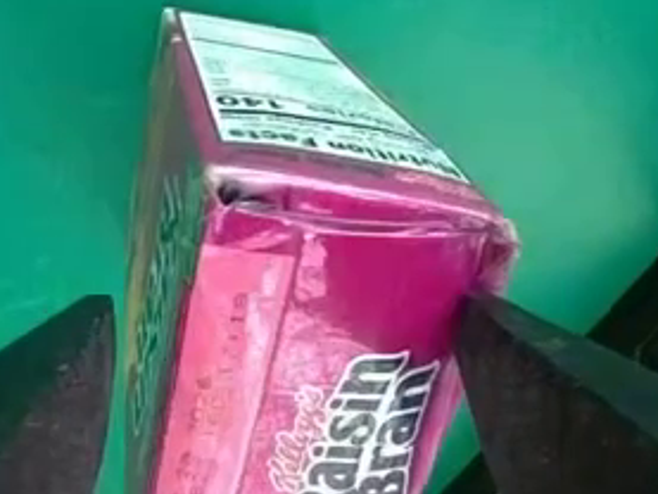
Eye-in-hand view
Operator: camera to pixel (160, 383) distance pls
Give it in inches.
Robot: 4.1 in
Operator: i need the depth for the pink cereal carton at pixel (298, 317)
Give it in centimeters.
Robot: 10.1 cm
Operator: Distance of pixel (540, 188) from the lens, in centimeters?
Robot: 22.8 cm
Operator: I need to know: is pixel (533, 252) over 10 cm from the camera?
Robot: Yes
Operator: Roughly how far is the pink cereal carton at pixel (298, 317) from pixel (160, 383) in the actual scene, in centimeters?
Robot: 2.1 cm
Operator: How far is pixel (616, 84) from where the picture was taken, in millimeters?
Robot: 217 mm
